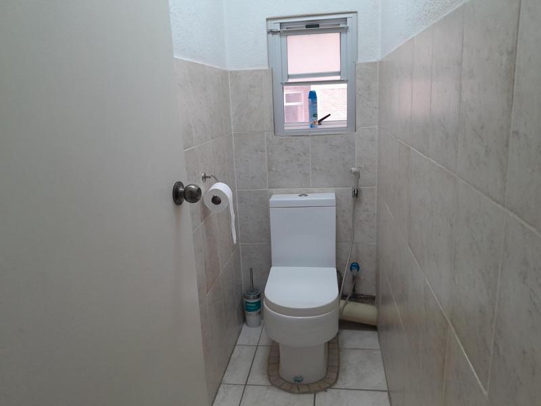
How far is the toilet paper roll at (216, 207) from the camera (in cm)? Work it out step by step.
Opposite edges: (203, 195), (236, 240)
Real span: about 23.9 cm
Span in pixels = sqrt((236 - 203)^2 + (240 - 195)^2) = 56 px
Focal length: about 410 px
Depth = focal length * real span / span in pixels = 410 * 23.9 / 56 = 175.0 cm
